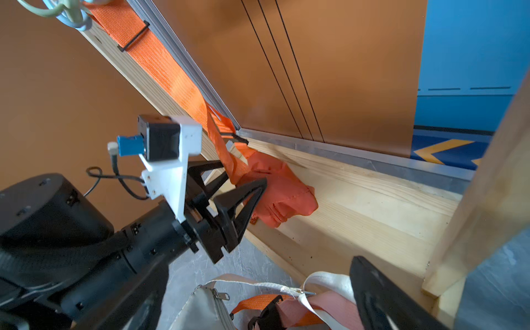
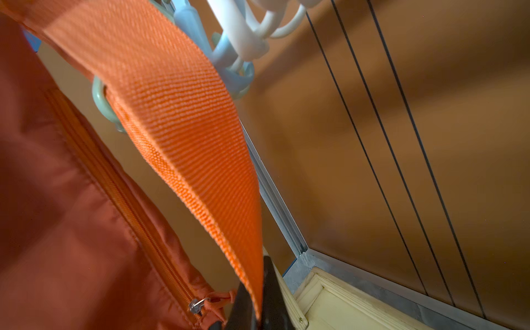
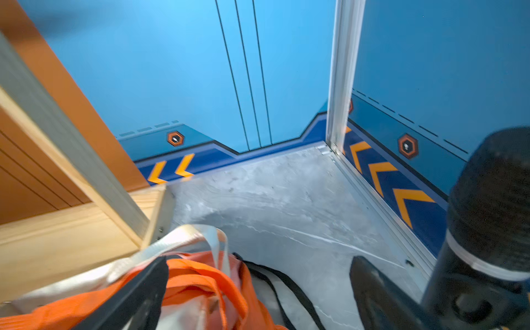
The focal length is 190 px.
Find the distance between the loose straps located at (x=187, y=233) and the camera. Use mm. 313mm.
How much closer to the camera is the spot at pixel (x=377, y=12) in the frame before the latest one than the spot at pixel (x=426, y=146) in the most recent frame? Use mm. 107mm.
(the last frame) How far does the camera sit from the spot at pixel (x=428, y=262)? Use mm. 321mm.
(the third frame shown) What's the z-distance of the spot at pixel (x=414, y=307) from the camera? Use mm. 62mm.
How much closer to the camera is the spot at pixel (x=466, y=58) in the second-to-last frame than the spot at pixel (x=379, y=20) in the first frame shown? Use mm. 78mm.
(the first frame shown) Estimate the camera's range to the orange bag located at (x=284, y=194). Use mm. 255mm.
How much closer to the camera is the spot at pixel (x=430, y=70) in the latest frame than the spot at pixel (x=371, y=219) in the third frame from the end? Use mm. 74mm.
